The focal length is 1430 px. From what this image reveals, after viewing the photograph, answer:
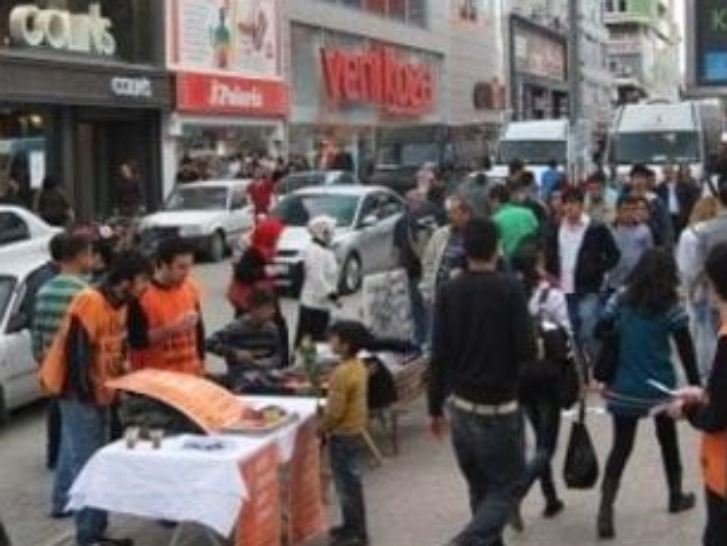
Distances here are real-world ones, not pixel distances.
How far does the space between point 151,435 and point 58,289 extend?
1913 mm

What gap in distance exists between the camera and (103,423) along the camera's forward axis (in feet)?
28.9

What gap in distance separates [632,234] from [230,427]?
19.1ft

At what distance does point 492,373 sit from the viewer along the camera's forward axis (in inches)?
284

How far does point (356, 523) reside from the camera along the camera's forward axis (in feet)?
27.8

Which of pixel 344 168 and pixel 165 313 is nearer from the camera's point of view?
pixel 165 313

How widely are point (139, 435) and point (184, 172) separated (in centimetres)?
2619

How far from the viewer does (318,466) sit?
8810 millimetres

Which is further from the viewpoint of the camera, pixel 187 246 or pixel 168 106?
pixel 168 106

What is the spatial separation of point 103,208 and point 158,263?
26934mm

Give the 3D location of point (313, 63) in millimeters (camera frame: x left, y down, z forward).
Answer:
(1646, -6890, 46692)

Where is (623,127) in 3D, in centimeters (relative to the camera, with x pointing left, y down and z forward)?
(-626, -352, 3481)

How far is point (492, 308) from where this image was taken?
7.24 meters

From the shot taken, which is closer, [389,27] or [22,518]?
[22,518]

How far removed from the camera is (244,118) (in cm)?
4064

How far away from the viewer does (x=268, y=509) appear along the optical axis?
7.87 m

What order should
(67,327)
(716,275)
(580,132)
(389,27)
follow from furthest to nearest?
(389,27) → (580,132) → (67,327) → (716,275)

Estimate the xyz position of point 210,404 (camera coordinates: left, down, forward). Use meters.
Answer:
(0.90, 0.77, 8.40)

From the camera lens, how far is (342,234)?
21464mm

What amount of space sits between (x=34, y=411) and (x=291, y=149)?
1333 inches

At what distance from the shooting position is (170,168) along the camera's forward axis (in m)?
36.3

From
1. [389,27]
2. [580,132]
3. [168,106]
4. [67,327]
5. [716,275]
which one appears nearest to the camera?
[716,275]

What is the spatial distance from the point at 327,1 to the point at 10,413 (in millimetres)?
36612
